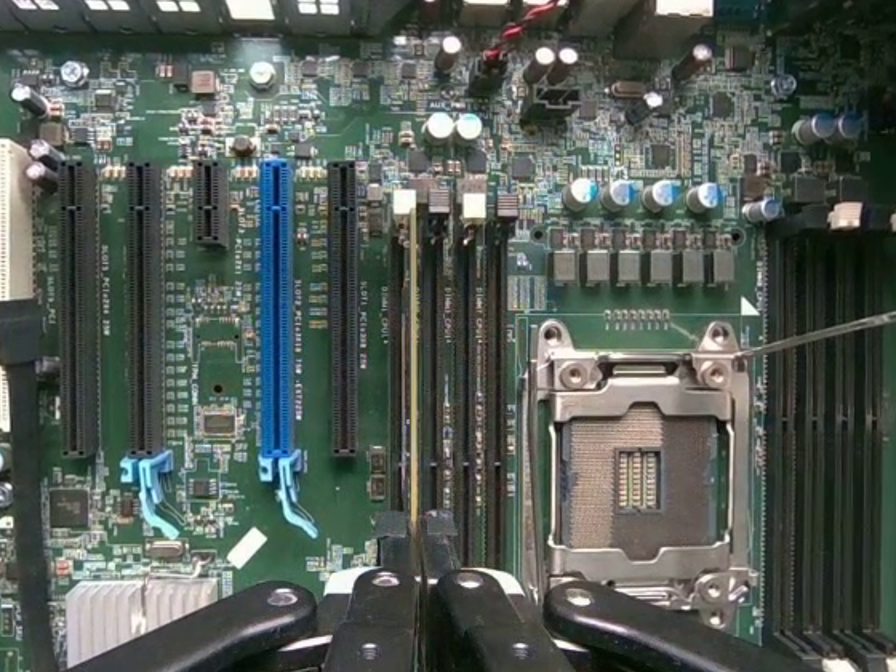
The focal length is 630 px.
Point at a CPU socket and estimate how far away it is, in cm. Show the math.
Position in the image: (648, 426)
Opposite edges: (549, 475), (752, 471)
Size in pixels = √((752 - 549)² + (475 - 471)²) = 203 px
Physical size ≈ 7.0 cm
Distance from the camera = focal length · physical size / size in pixels = 630 · 7.0 / 203 = 21.7 cm
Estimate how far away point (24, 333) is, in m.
0.181
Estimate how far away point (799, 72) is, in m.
0.211
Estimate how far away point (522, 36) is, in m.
0.204
